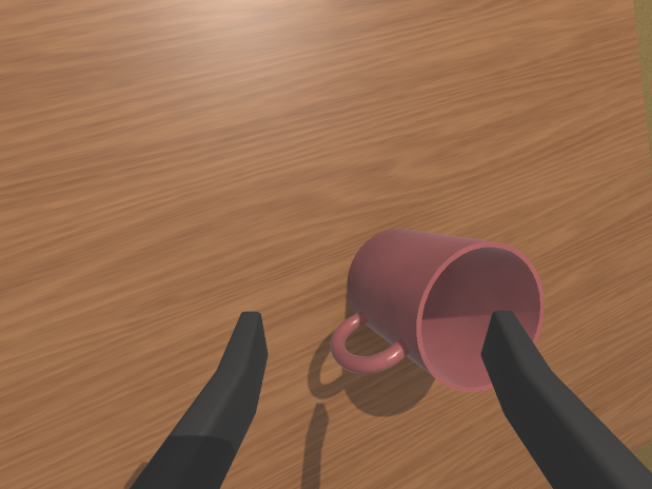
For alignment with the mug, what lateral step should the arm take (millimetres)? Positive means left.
-77

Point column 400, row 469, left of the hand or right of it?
right

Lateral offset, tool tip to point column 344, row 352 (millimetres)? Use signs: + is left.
8

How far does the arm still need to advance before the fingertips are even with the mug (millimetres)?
135

